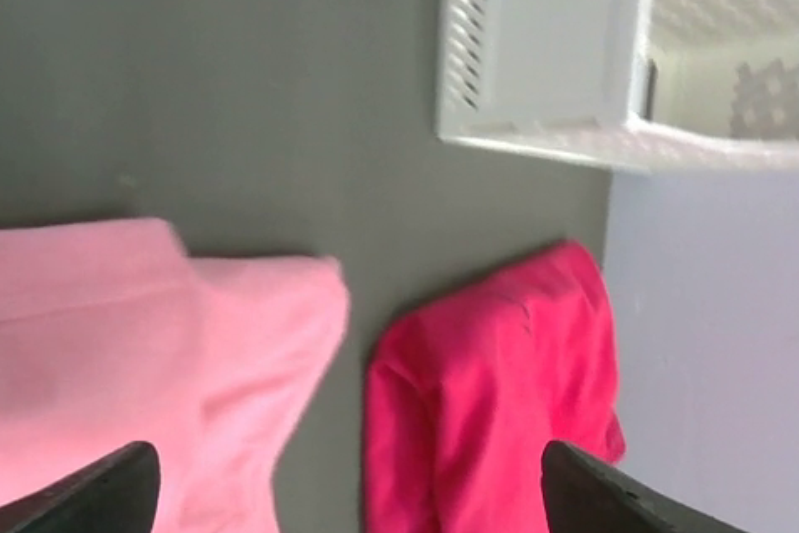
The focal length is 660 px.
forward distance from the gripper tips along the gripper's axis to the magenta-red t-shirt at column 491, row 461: 3.1 in
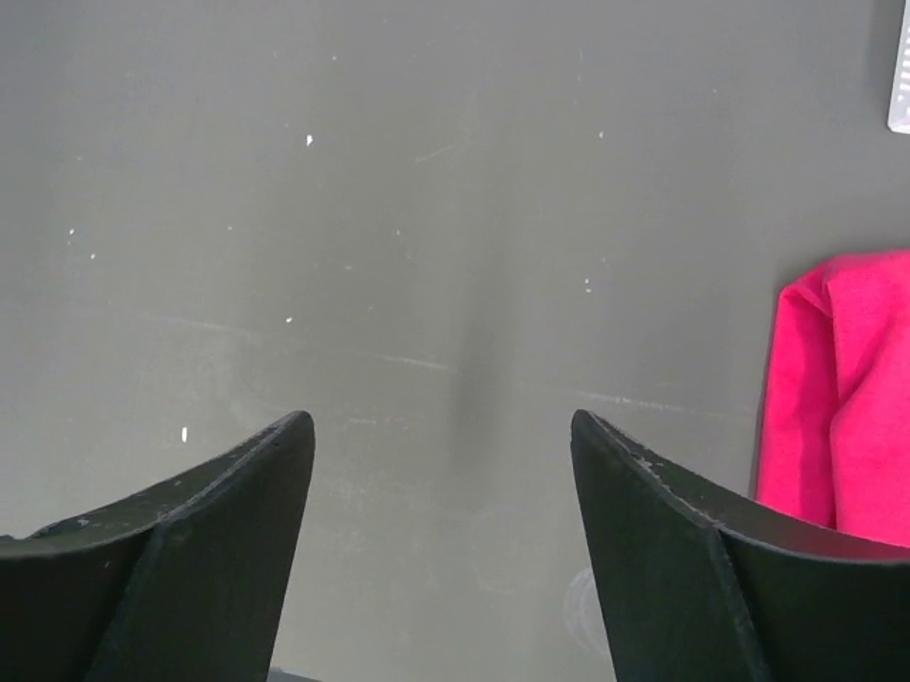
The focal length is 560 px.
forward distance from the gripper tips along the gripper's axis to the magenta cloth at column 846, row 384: 2.8 in
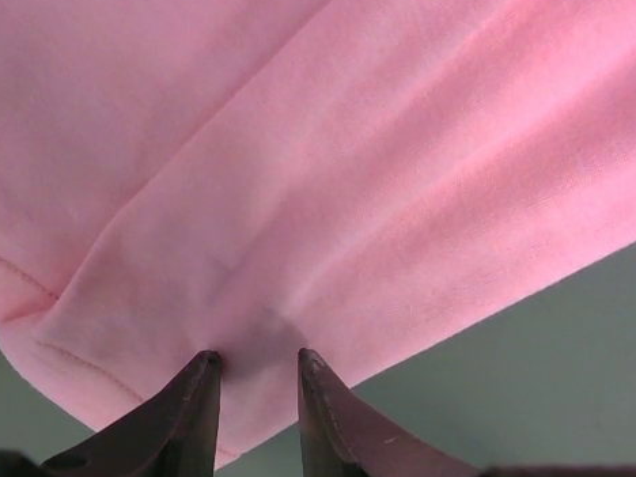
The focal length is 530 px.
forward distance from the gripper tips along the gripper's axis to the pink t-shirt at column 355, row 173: 0.5 in
